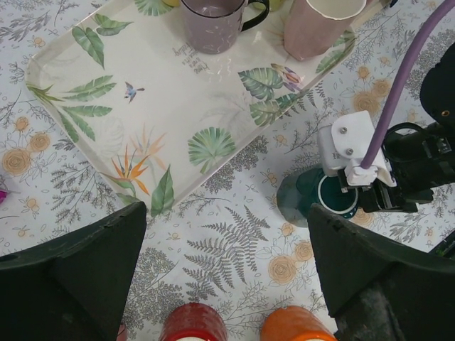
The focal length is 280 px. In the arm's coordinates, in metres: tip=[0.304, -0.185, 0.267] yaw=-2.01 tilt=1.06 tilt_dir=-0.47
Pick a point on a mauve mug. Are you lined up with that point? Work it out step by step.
Mauve mug: pixel (213, 28)
Spot straight below the gripper: (214, 220)
Gap right in the picture ≈ -0.008 m
Gap up in the picture ≈ 0.246 m
Picture right, in the arm's axes = (cos(yaw), sin(yaw)) = (cos(-2.01), sin(-2.01)) = (-0.425, -0.905)
Picture up, in the arm's axes = (-sin(yaw), cos(yaw)) = (0.905, -0.425)
Move = gap right * picture right + gap up * picture up = -0.008 * (-0.425, -0.905) + 0.246 * (0.905, -0.425) = (0.226, -0.097) m
Goal = tip + move = (0.304, -0.185) + (0.226, -0.097) = (0.530, -0.282) m
Distance to move = sqrt(0.226^2 + (-0.097)^2) = 0.246 m
Lined up (within 0.02 m)? 0.246 >= 0.02, so no
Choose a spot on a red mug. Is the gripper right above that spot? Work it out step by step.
Red mug: pixel (193, 323)
Spot straight below the gripper: (214, 220)
Gap right in the picture ≈ -0.023 m
Gap up in the picture ≈ -0.119 m
Picture right, in the arm's axes = (cos(yaw), sin(yaw)) = (cos(-2.01), sin(-2.01)) = (-0.425, -0.905)
Picture up, in the arm's axes = (-sin(yaw), cos(yaw)) = (0.905, -0.425)
Move = gap right * picture right + gap up * picture up = -0.023 * (-0.425, -0.905) + (-0.119) * (0.905, -0.425) = (-0.098, 0.071) m
Goal = tip + move = (0.304, -0.185) + (-0.098, 0.071) = (0.206, -0.114) m
Distance to move = sqrt((-0.098)^2 + 0.071^2) = 0.121 m
Lined up (within 0.02 m)? 0.121 >= 0.02, so no
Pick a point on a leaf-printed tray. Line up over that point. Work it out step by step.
Leaf-printed tray: pixel (142, 121)
Spot straight below the gripper: (214, 220)
Gap right in the picture ≈ -0.109 m
Gap up in the picture ≈ 0.142 m
Picture right, in the arm's axes = (cos(yaw), sin(yaw)) = (cos(-2.01), sin(-2.01)) = (-0.425, -0.905)
Picture up, in the arm's axes = (-sin(yaw), cos(yaw)) = (0.905, -0.425)
Move = gap right * picture right + gap up * picture up = -0.109 * (-0.425, -0.905) + 0.142 * (0.905, -0.425) = (0.175, 0.038) m
Goal = tip + move = (0.304, -0.185) + (0.175, 0.038) = (0.479, -0.147) m
Distance to move = sqrt(0.175^2 + 0.038^2) = 0.179 m
Lined up to begin with (within 0.02 m)? 0.179 >= 0.02, so no
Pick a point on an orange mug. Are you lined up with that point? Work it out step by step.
Orange mug: pixel (298, 328)
Spot straight below the gripper: (214, 220)
Gap right in the picture ≈ 0.099 m
Gap up in the picture ≈ -0.125 m
Picture right, in the arm's axes = (cos(yaw), sin(yaw)) = (cos(-2.01), sin(-2.01)) = (-0.425, -0.905)
Picture up, in the arm's axes = (-sin(yaw), cos(yaw)) = (0.905, -0.425)
Move = gap right * picture right + gap up * picture up = 0.099 * (-0.425, -0.905) + (-0.125) * (0.905, -0.425) = (-0.155, -0.036) m
Goal = tip + move = (0.304, -0.185) + (-0.155, -0.036) = (0.149, -0.221) m
Distance to move = sqrt((-0.155)^2 + (-0.036)^2) = 0.159 m
Lined up (within 0.02 m)? 0.159 >= 0.02, so no
